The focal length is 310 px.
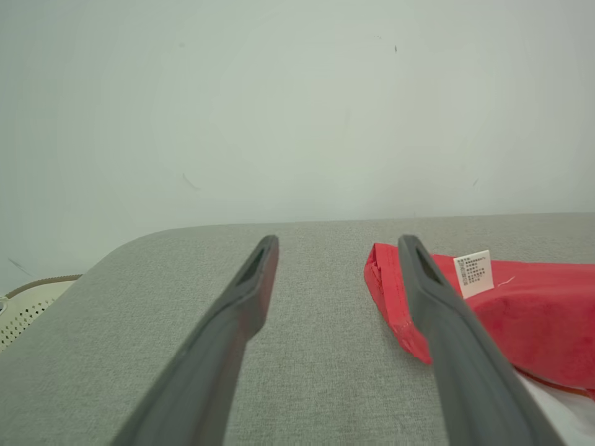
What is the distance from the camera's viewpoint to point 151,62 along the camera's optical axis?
0.50 m

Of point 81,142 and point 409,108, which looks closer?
point 409,108

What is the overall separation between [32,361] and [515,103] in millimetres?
709

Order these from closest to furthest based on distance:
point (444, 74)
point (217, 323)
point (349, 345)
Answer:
1. point (217, 323)
2. point (349, 345)
3. point (444, 74)

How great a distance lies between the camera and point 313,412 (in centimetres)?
19.1

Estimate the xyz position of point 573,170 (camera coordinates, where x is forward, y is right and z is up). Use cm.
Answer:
(51.5, 53.4, 10.1)

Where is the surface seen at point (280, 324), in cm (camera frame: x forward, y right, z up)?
(25.6, -1.4, -8.4)

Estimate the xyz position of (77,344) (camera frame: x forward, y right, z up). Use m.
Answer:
(0.268, -0.183, -0.101)

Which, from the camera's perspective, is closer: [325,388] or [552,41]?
[325,388]

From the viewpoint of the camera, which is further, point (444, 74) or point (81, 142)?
point (81, 142)

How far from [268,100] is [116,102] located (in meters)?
0.26

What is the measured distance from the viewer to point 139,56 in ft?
1.65

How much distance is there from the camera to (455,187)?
55.0cm

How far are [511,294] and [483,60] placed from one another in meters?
0.46

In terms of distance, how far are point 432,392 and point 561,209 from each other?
1.945ft

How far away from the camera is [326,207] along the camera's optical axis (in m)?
0.59

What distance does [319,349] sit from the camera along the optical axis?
0.751ft

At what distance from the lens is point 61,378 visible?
236 millimetres

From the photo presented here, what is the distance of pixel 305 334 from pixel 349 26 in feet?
1.50

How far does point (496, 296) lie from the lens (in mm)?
177

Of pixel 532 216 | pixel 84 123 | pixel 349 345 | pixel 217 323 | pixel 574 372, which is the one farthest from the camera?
pixel 84 123

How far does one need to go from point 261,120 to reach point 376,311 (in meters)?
0.40

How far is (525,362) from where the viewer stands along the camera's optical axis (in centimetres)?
17.0
